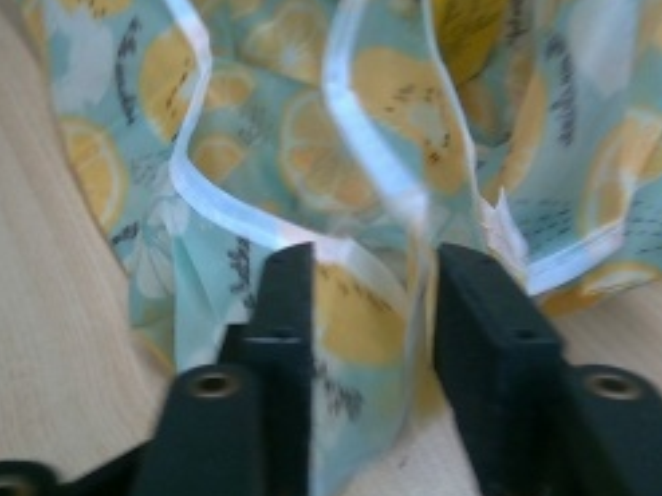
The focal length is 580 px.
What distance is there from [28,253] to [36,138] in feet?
0.170

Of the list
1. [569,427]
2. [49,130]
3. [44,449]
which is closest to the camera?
[569,427]

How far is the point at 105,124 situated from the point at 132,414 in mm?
100

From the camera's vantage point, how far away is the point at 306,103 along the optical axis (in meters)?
0.206

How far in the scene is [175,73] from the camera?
193 mm

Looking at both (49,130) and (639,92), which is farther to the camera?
(49,130)

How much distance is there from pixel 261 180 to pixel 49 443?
103mm

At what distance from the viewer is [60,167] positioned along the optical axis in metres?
0.216

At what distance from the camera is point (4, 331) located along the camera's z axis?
0.182 meters

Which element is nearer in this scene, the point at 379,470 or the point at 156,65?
the point at 379,470

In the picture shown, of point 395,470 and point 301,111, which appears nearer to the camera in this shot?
point 395,470

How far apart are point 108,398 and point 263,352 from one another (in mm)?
121

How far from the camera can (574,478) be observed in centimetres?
6.5

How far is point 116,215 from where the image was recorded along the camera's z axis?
7.84 inches

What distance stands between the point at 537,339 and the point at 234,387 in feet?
0.125

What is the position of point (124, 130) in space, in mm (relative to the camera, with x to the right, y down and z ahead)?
(-72, -41, 202)

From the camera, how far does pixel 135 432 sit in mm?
170

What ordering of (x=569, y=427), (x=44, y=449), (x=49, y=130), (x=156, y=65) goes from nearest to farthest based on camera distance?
(x=569, y=427) < (x=44, y=449) < (x=156, y=65) < (x=49, y=130)

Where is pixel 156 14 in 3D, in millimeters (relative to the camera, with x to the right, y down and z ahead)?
(-57, -77, 192)

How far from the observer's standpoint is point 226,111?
0.200 metres

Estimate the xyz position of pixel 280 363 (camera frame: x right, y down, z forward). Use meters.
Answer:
(-0.007, 0.015, 0.074)

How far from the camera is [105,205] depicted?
201 mm

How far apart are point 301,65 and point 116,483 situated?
0.606 feet
